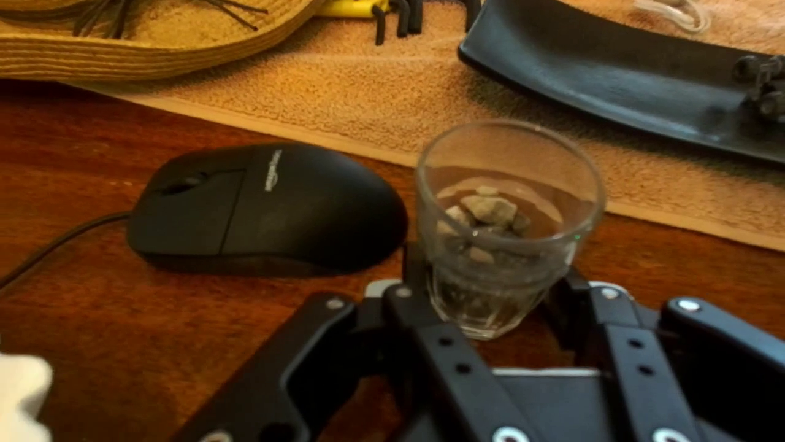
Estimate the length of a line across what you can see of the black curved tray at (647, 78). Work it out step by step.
Actual size: about 15.0 cm
Opposite edges: (470, 29), (740, 103)
Size in the image = sqrt((740 - 470)^2 + (103 - 29)^2) = 280 px
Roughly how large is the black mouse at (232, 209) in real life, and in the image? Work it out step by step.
Actual size: about 10.5 cm
Opposite edges: (133, 209), (405, 209)
Size in the image = 405 - 133 = 272 px
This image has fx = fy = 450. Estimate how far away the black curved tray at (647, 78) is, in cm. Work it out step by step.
Depth = focal length * actual size / size in the image = 450 * 15.0 / 280 = 24.1 cm
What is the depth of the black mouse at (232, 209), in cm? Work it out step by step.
Depth = focal length * actual size / size in the image = 450 * 10.5 / 272 = 17.4 cm
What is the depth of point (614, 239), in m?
0.192
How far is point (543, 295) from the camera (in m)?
0.139
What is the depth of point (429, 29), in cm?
29.7
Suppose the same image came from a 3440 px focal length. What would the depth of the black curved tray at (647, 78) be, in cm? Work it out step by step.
Depth = focal length * actual size / size in the image = 3440 * 15.0 / 280 = 184.3 cm
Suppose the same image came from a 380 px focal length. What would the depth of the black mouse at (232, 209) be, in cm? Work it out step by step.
Depth = focal length * actual size / size in the image = 380 * 10.5 / 272 = 14.7 cm
